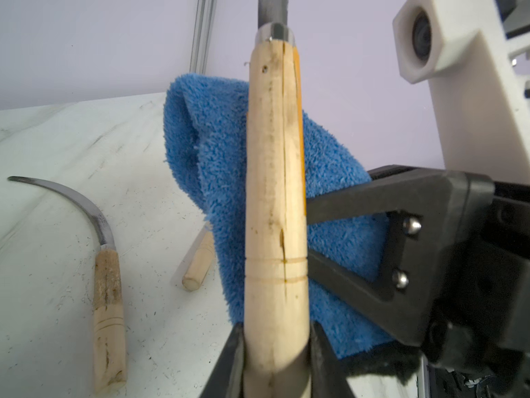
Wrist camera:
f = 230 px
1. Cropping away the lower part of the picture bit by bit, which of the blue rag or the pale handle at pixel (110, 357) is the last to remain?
The blue rag.
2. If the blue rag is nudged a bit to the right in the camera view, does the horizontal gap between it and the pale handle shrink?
No.
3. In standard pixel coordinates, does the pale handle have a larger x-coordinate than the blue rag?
No.
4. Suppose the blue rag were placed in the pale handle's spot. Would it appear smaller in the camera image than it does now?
Yes.
